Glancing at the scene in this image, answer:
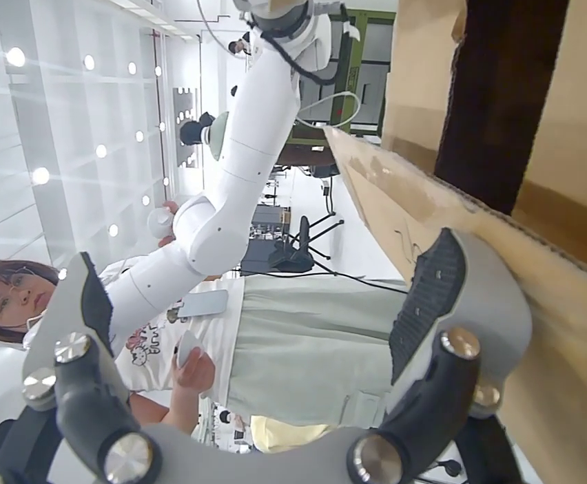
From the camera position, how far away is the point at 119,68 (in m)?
5.065

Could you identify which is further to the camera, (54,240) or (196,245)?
(54,240)

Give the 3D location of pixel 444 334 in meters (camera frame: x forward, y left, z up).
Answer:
(0.079, -0.034, -0.022)

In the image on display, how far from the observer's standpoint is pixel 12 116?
3.412 meters

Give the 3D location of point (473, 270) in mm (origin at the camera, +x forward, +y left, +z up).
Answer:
(86, -45, -7)

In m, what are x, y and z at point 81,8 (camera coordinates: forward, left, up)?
(4.170, 3.012, 3.320)

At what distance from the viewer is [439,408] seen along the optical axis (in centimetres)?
6.9

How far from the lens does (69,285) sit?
94 mm

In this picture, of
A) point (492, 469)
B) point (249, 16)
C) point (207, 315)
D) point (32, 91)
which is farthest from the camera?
point (32, 91)

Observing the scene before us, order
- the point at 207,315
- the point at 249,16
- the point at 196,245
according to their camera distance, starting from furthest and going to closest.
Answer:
the point at 207,315
the point at 196,245
the point at 249,16

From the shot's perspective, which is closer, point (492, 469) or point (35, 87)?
point (492, 469)

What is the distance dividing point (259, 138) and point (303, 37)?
4.80 inches

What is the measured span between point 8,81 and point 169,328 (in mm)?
4453

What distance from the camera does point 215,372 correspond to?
2.220ft

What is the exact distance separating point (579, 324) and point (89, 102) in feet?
19.088

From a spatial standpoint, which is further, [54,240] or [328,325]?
[54,240]

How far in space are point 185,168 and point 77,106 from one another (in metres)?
2.361

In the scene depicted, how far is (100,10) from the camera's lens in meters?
4.537

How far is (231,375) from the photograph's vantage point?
0.683 metres

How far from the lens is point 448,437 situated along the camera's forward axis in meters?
0.067

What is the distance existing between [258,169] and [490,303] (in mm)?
379

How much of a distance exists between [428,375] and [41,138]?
5125 millimetres

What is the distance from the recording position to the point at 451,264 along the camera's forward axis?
0.299 ft
